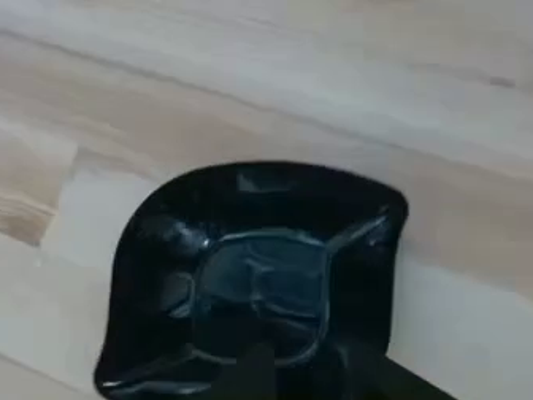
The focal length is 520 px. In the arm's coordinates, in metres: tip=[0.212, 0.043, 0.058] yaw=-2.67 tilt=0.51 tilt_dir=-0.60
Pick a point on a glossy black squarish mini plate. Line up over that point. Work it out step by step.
Glossy black squarish mini plate: at (256, 256)
Spot straight below the gripper: (336, 351)
Gap right in the image ≈ -0.024 m
Gap up in the image ≈ 0.028 m
Image right, in the arm's axes = (cos(yaw), sin(yaw)) = (cos(-2.67), sin(-2.67)) = (-0.891, -0.454)
Image up, in the arm's axes = (-sin(yaw), cos(yaw)) = (0.454, -0.891)
Move = gap right * image right + gap up * image up = -0.024 * (-0.891, -0.454) + 0.028 * (0.454, -0.891) = (0.034, -0.014) m
New position = tip + move = (0.212, 0.043) + (0.034, -0.014) = (0.246, 0.029) m
Length of the move = sqrt(0.034^2 + (-0.014)^2) = 0.037 m
Lined up already (within 0.02 m)? 0.037 >= 0.02, so no
